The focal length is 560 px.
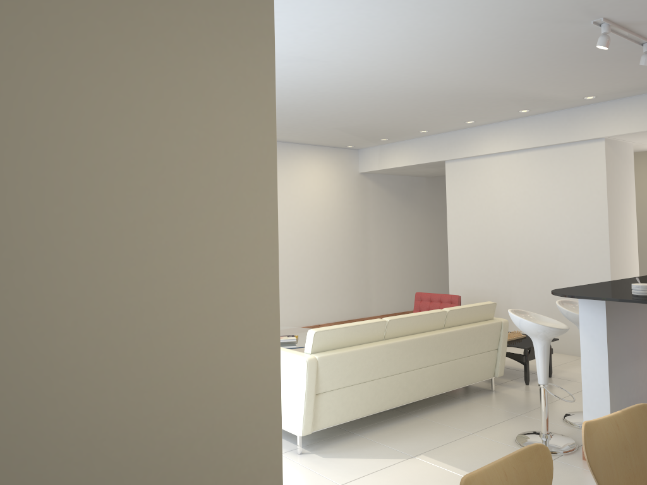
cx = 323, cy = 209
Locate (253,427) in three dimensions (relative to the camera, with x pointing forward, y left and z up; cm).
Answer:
(203, 25, -79)

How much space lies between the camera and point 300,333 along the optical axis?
705cm

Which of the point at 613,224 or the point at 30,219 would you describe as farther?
the point at 613,224

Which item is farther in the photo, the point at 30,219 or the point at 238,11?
the point at 238,11

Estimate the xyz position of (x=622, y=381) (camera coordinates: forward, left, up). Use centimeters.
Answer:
(397, -212, -122)

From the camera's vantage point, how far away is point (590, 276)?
7.07m

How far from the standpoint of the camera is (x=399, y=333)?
4.81 meters

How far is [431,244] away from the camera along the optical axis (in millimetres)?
11514

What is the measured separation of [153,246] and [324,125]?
632 cm

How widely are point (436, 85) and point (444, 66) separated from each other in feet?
2.22

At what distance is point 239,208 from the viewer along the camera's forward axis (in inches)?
80.0

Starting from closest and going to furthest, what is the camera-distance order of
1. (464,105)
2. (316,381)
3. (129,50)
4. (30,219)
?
1. (30,219)
2. (129,50)
3. (316,381)
4. (464,105)

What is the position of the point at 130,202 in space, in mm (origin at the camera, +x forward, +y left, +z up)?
(1783, 615, 23)

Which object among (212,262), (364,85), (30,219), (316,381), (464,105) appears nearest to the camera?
(30,219)

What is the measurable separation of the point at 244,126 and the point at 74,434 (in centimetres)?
114

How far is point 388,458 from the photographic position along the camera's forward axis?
408 centimetres

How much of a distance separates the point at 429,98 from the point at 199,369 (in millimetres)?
5242

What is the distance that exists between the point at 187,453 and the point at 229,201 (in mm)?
861

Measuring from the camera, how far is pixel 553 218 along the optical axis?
7.46 metres

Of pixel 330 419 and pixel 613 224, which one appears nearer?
pixel 330 419

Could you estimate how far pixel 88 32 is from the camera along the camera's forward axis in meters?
1.73

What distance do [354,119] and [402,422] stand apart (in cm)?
412

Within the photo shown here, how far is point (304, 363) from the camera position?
410 centimetres
